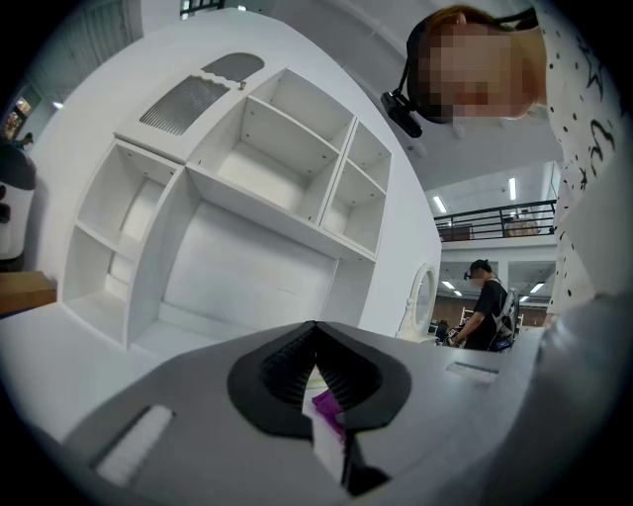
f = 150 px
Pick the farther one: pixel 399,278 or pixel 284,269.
Pixel 399,278.
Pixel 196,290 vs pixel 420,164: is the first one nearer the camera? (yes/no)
Yes.
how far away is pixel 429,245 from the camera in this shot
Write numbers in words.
One thousand five hundred eight millimetres.
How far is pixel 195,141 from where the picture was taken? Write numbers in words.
Two hundred sixty-one millimetres.
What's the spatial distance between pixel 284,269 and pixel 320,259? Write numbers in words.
One hundred ninety-two millimetres.
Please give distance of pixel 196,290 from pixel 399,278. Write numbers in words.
One thousand two hundred sixty-seven millimetres.
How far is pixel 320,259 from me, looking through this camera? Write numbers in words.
Seven hundred thirty-eight millimetres.
